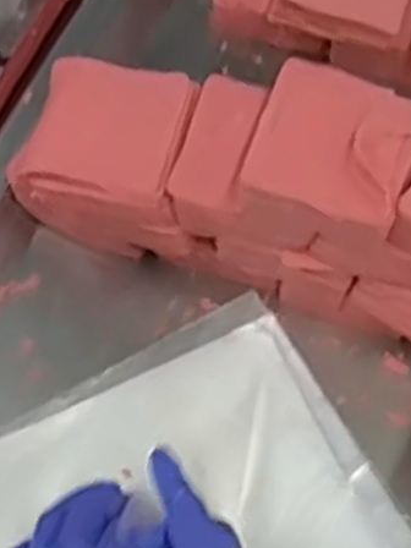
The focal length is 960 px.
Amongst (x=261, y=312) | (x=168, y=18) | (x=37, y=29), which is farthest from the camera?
(x=37, y=29)

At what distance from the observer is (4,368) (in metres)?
0.61

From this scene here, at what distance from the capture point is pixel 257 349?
0.62 metres

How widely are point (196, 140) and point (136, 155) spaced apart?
38 millimetres

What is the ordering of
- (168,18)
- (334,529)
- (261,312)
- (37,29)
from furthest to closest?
(37,29), (168,18), (261,312), (334,529)

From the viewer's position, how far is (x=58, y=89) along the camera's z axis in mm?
622

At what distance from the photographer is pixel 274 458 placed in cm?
57.5

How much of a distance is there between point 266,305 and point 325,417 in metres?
0.09

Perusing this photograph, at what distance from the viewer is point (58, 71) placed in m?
0.62

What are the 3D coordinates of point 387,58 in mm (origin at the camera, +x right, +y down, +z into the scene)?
(130, -153, 692)

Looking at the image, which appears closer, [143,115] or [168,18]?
[143,115]

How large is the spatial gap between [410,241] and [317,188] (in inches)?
2.40

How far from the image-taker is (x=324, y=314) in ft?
2.06

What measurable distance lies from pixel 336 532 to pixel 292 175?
8.25 inches

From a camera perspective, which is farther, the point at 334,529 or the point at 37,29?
the point at 37,29

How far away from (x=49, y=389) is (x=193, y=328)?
3.93 inches

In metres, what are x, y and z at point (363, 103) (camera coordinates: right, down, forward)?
(0.091, -0.097, 0.553)

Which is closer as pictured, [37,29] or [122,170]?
[122,170]

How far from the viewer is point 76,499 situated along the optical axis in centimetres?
53.5

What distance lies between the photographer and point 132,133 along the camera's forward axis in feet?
1.97

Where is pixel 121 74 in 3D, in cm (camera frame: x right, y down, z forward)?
(-5.1, -12.3, 61.1)

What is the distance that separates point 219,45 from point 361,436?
326 millimetres

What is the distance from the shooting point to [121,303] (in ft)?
2.10
